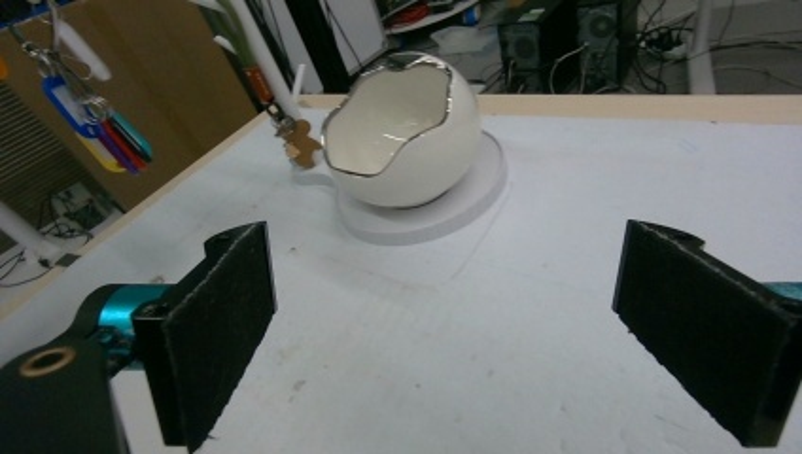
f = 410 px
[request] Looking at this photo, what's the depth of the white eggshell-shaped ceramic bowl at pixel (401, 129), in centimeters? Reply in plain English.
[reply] The white eggshell-shaped ceramic bowl at pixel (401, 129) appears at a camera distance of 39.4 centimeters.
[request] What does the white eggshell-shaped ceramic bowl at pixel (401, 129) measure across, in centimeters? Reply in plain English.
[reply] The white eggshell-shaped ceramic bowl at pixel (401, 129) has a width of 12.3 centimeters.
